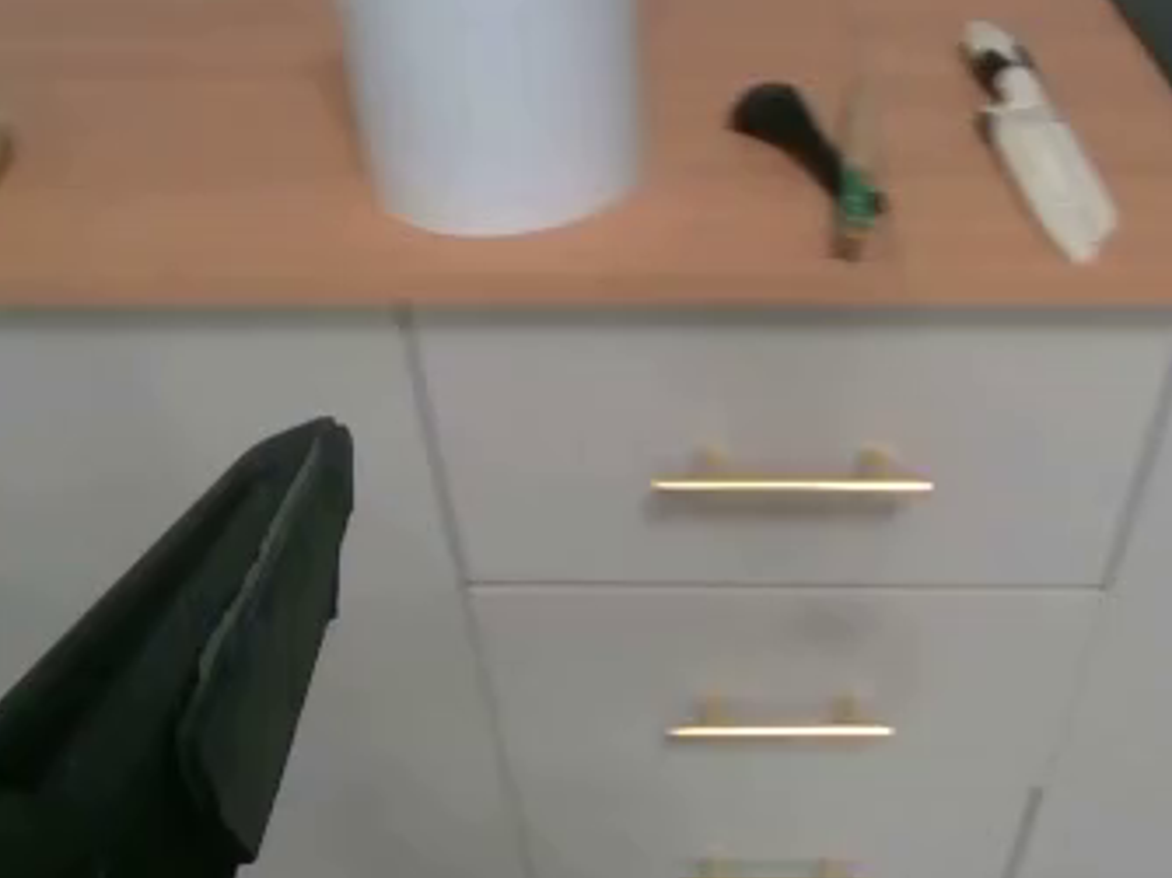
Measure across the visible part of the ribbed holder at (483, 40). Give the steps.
True size ≈ 12.2 cm
Endpoints: (346, 45), (630, 36)
Size in the image = √((630 - 346)² + (45 - 36)²) = 284 px
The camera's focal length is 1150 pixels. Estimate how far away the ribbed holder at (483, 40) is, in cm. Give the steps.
Depth = focal length · true size / size in the image = 1150 · 12.2 / 284 = 49.4 cm
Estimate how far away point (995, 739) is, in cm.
77.3
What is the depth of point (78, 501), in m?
0.633
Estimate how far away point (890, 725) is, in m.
0.759
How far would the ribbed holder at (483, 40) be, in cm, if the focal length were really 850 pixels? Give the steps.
Depth = focal length · true size / size in the image = 850 · 12.2 / 284 = 36.5 cm
